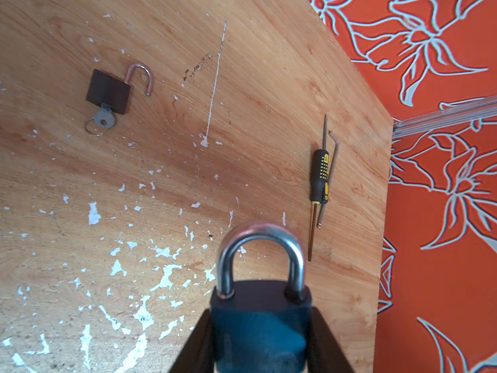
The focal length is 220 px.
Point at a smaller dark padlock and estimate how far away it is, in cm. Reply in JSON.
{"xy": [260, 311], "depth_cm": 7.7}
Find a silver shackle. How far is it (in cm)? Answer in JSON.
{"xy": [254, 230], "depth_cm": 7.5}
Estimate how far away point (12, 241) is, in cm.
18.0
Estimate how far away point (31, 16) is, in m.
0.195
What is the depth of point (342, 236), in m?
0.479
